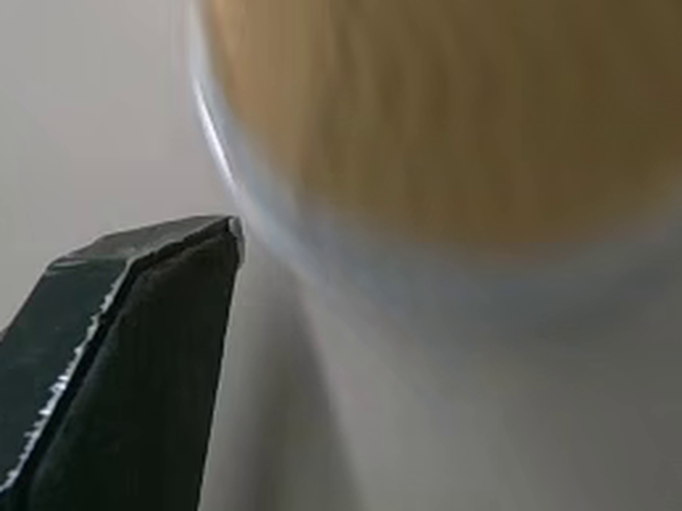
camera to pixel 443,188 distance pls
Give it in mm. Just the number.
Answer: 102
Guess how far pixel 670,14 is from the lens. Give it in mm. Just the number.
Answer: 78
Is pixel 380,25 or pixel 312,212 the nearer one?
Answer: pixel 380,25
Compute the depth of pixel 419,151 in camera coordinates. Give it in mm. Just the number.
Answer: 97
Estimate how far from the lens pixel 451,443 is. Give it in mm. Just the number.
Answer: 121
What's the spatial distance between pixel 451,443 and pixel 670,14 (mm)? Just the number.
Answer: 61
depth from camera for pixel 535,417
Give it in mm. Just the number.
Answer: 121
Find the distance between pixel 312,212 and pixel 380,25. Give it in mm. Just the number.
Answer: 44
